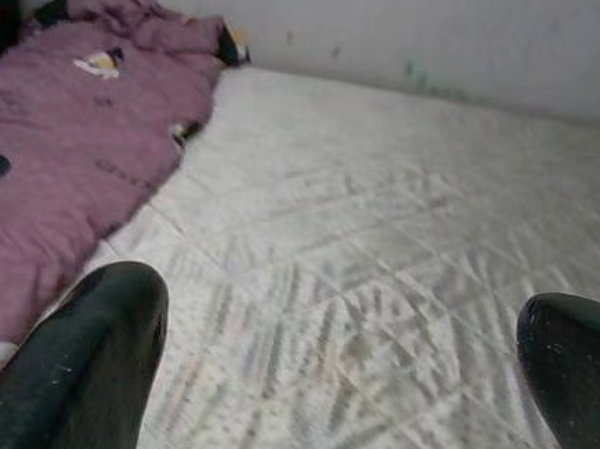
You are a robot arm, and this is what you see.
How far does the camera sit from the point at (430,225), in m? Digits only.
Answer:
0.869
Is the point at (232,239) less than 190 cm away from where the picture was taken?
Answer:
yes
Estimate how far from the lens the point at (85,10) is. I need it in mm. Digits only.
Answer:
1331
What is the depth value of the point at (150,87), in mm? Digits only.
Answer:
1107
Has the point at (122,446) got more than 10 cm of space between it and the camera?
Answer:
no
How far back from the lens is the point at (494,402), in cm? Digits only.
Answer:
57.1
